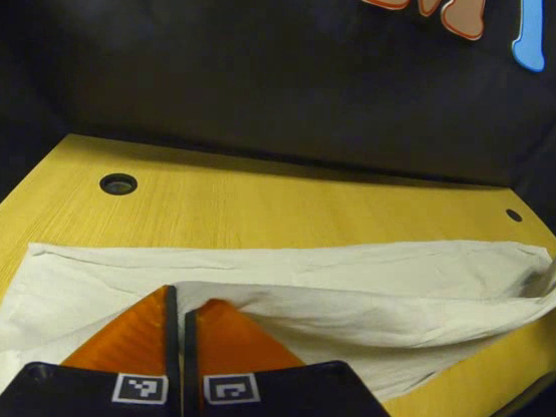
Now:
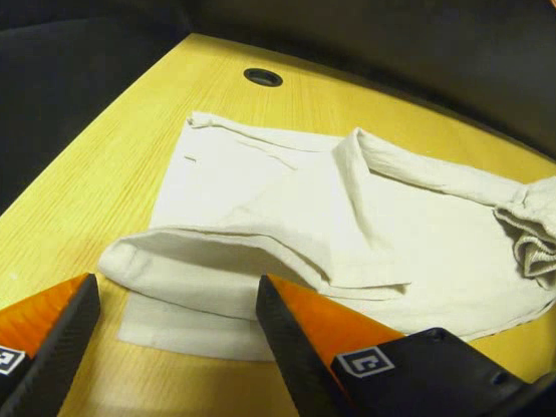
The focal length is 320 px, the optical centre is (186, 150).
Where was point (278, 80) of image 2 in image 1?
[133, 184]
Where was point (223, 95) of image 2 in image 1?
[71, 213]
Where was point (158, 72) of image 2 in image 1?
[21, 186]
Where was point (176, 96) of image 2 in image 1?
[29, 214]
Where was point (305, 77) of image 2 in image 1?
[164, 174]
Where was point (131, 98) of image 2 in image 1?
out of view
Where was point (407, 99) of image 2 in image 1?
[284, 172]
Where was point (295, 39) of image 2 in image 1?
[153, 133]
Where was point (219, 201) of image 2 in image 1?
[38, 320]
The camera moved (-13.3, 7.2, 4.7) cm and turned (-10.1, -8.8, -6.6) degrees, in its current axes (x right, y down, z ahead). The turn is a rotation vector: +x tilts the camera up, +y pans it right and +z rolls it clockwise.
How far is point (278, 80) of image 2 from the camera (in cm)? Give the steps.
Match in image 1: (133, 184)
Lens distortion: too large to triangulate
Estimated depth ≈ 41.5 cm
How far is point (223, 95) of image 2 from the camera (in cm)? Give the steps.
Match in image 1: (71, 213)
Lens distortion: too large to triangulate
Estimated depth ≈ 36.5 cm
